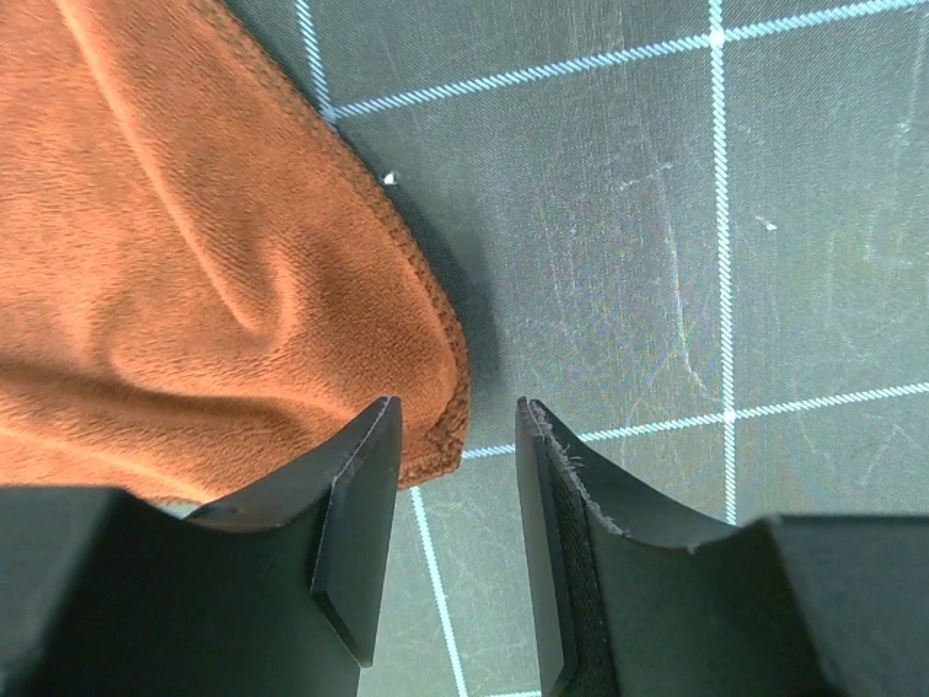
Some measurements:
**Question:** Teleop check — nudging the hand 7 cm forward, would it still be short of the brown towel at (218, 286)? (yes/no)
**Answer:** no

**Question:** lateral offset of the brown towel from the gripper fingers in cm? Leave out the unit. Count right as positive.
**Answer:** -6.7

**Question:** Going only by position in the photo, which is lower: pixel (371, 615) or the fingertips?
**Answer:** pixel (371, 615)

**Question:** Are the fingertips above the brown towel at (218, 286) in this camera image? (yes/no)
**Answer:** no

